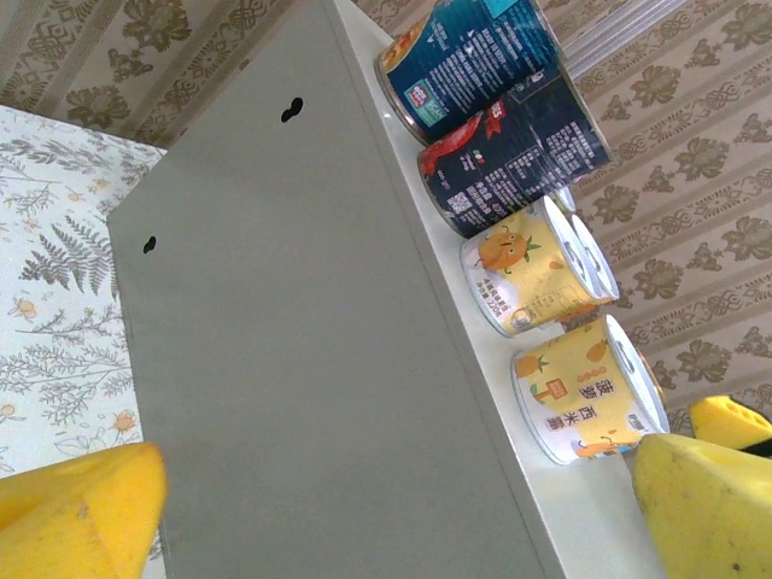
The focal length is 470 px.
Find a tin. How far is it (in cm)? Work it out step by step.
Position in the image: (588, 397)
Edges: (562, 337), (613, 454)
Size in the image = √((613 − 562)² + (454 − 337)²) = 128 px
Physical size ≈ 7.4 cm
Distance = focal length × physical size ÷ size in the image = 470 × 7.4 ÷ 128 = 27.2 cm
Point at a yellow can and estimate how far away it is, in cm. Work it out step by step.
Position in the image: (528, 272)
Edges: (501, 221), (553, 318)
Size in the image = √((553 − 501)² + (318 − 221)²) = 110 px
Physical size ≈ 7.0 cm
Distance = focal length × physical size ÷ size in the image = 470 × 7.0 ÷ 110 = 29.9 cm
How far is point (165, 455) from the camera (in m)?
0.42
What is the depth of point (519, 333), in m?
0.31
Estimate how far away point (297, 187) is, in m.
0.35
